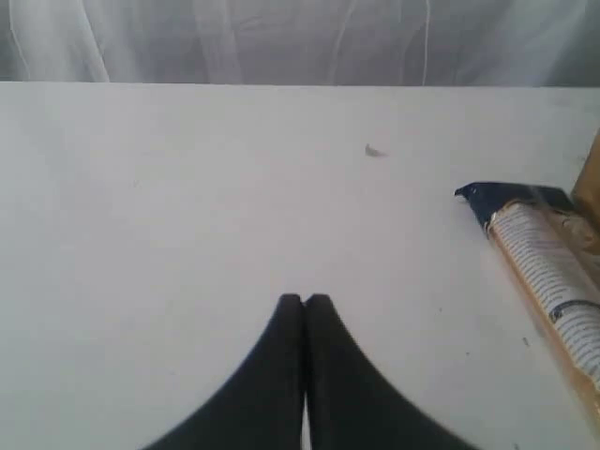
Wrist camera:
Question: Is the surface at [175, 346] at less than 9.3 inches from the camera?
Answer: no

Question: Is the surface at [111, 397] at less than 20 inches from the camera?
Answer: yes

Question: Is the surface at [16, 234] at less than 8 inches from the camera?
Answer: no

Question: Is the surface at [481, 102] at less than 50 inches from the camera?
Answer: yes

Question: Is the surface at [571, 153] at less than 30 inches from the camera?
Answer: yes

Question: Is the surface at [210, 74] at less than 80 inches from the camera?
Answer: yes

